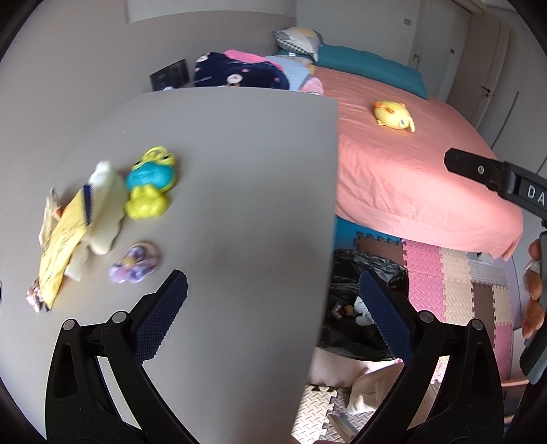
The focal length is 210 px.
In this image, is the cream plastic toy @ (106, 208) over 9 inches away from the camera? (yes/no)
no
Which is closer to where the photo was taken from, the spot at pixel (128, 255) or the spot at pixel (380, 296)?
spot at pixel (380, 296)
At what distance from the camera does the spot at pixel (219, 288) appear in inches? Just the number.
5.6
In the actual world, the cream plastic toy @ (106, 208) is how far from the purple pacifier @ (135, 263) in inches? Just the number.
2.5
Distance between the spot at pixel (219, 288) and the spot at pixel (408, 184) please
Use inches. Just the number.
33.9
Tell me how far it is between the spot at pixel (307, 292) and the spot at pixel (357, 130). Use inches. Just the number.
33.0
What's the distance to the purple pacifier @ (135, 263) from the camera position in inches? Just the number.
5.3
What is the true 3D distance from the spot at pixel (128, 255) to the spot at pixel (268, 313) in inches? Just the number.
4.8
